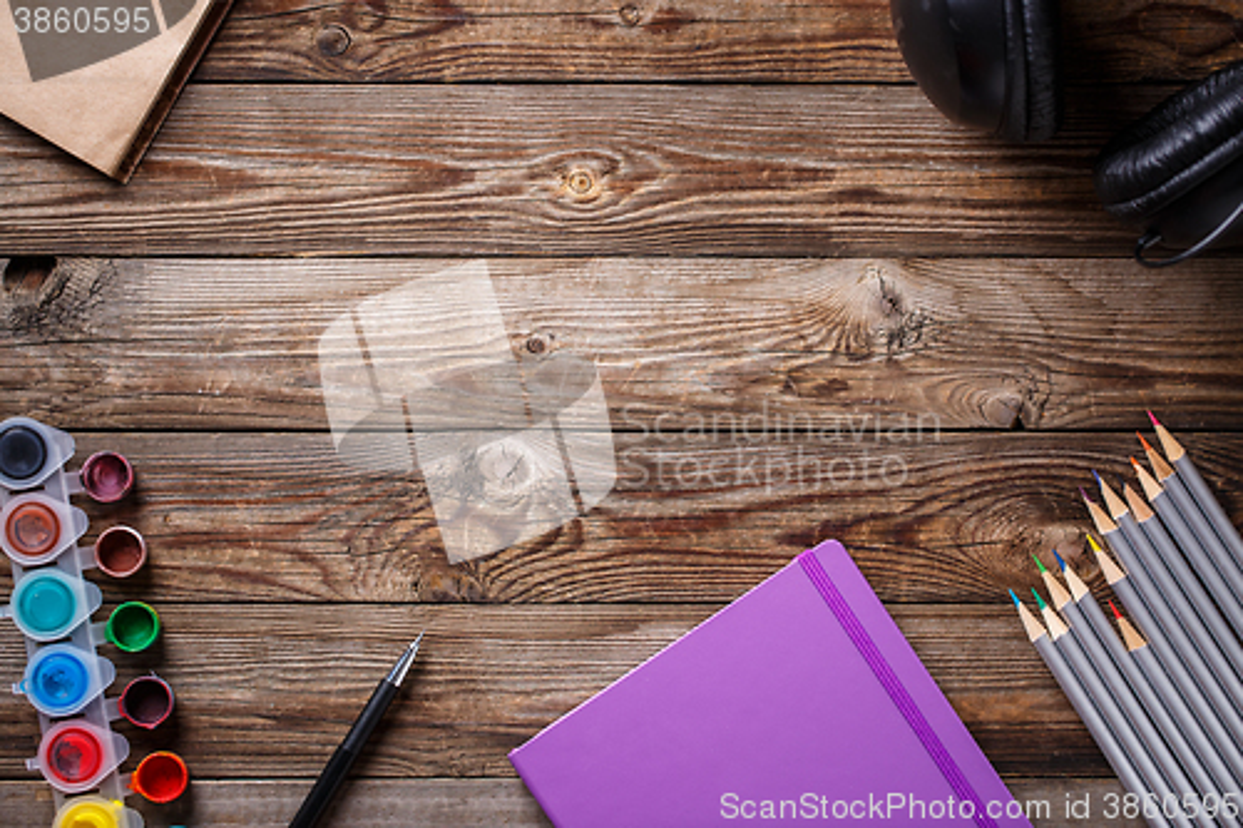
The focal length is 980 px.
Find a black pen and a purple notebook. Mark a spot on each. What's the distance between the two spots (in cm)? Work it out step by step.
Black pen: pixel (354, 742), depth ≈ 34.1 cm
Purple notebook: pixel (774, 722), depth ≈ 34.5 cm
Gap across the image ≈ 14.7 cm
Depth gap = 34.5 − 34.1 = 0.4 cm
Straight-line distance = √(gap across the image² + depth gap²) = √(14.7² + 0.4²) = 14.7 cm
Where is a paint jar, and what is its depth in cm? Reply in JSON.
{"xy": [65, 680], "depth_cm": 34.1}
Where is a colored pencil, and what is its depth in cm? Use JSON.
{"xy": [1132, 699], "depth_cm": 34.5}
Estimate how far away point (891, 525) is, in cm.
35.7
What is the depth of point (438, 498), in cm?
35.6
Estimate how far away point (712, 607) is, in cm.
35.6
